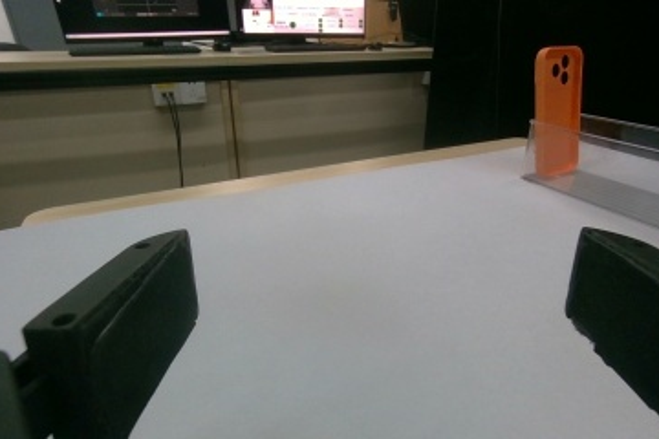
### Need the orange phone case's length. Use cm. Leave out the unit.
14.7

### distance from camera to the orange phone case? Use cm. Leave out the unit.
45.8

